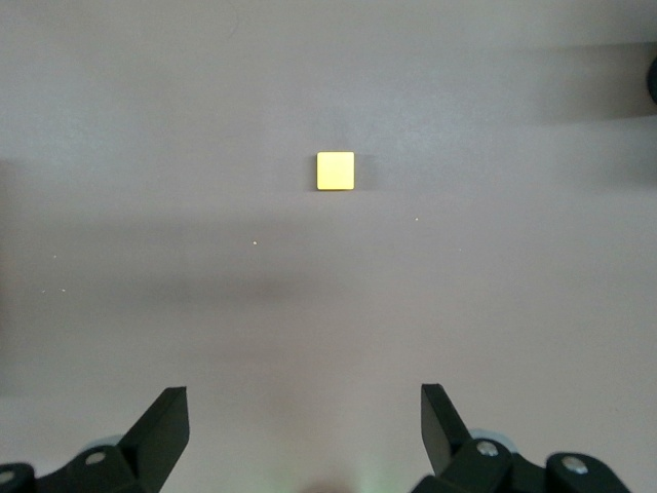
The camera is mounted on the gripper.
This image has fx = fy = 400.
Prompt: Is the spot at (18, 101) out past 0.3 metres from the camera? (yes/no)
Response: yes

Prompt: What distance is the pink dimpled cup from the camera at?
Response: I don't see a pink dimpled cup.

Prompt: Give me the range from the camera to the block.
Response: 0.547 metres

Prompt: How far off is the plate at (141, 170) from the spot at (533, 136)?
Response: This photo doesn't show any plate.

